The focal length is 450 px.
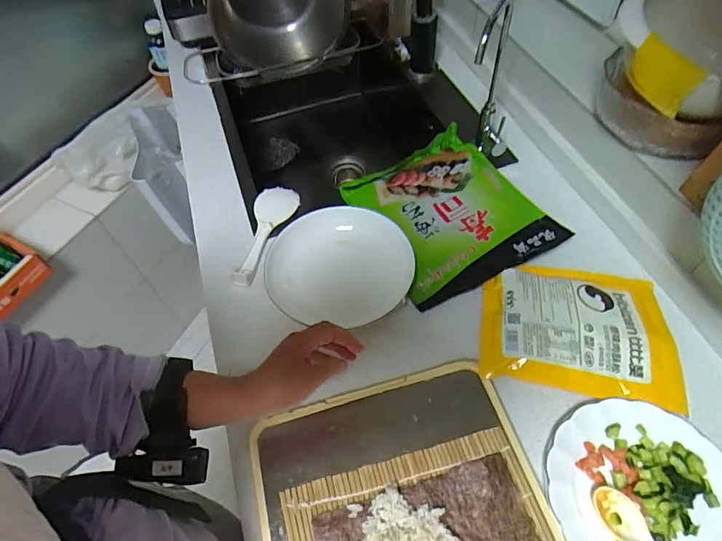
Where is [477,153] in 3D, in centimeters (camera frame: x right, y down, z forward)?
(19.7, -19.9, 75.4)

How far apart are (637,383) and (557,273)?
0.545ft

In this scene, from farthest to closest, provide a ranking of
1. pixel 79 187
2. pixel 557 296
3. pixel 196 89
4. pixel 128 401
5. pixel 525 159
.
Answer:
pixel 79 187, pixel 196 89, pixel 525 159, pixel 557 296, pixel 128 401

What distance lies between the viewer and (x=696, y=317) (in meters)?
0.566

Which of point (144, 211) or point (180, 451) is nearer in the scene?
point (180, 451)

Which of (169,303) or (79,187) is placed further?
(169,303)

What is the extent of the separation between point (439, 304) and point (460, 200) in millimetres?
180

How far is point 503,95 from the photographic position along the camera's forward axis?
0.859 m

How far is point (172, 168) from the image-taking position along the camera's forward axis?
36.51 inches

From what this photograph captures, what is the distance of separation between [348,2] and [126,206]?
0.732 metres

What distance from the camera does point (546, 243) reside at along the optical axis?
0.616 m

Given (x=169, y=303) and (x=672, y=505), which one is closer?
(x=672, y=505)

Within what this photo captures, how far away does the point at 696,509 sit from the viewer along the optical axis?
44.7cm

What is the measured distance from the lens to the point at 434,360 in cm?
54.8

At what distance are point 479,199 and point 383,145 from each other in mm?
503

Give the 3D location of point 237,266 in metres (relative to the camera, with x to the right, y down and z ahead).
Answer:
(-0.175, -0.006, 0.634)

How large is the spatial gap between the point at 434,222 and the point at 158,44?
950 millimetres

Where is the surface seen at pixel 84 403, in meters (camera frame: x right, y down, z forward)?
(-0.214, 0.103, 0.344)

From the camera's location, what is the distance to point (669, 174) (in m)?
0.586

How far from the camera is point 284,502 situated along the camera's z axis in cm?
44.7

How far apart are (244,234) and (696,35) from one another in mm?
665

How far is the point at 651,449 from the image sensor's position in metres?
0.470

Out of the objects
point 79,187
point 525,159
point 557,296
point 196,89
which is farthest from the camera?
point 79,187
